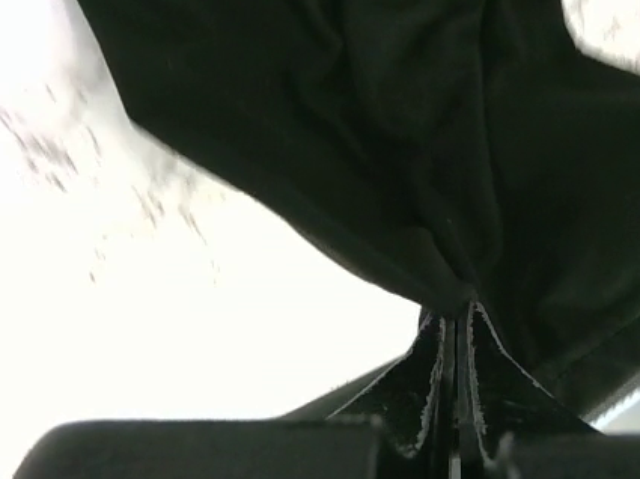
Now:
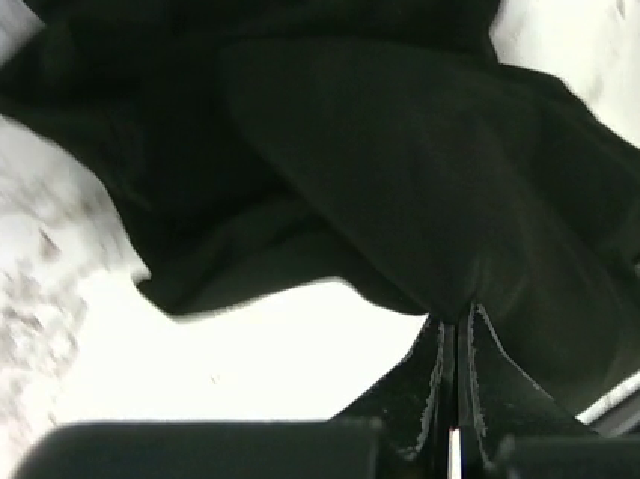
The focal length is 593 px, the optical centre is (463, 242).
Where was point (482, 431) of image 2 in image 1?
on the gripper
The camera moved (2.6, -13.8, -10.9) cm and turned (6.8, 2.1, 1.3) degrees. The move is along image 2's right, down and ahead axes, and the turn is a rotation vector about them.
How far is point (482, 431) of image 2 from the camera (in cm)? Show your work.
Match in image 1: it moves with the camera, so can't triangulate
Depth by eye ≈ 7.2 cm
